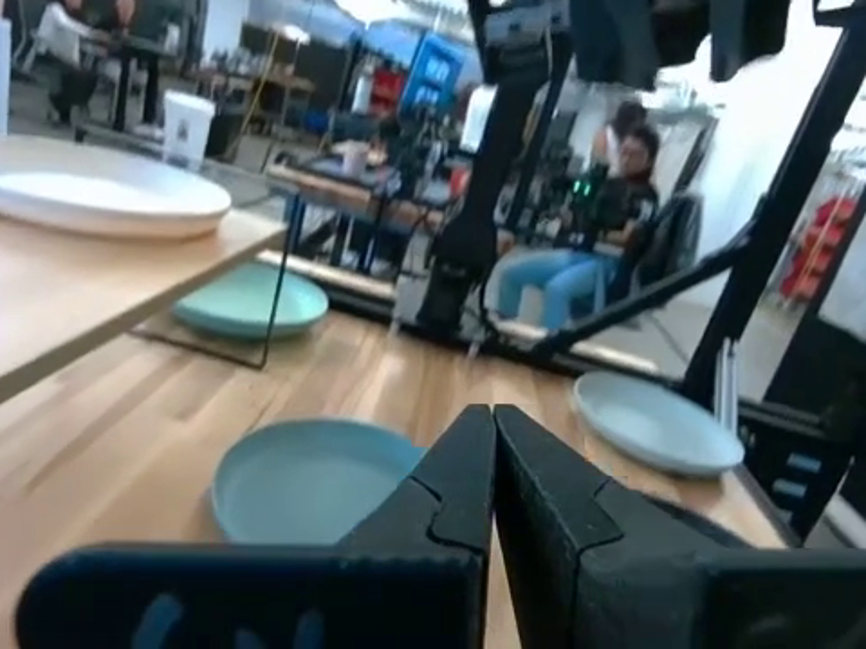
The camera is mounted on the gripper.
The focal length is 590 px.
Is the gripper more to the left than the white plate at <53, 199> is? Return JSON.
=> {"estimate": false}
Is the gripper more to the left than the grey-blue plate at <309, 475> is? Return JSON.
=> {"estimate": false}
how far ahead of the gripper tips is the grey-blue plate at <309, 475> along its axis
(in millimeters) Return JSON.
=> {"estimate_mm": 281}
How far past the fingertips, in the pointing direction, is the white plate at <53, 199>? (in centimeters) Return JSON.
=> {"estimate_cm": 24.7}
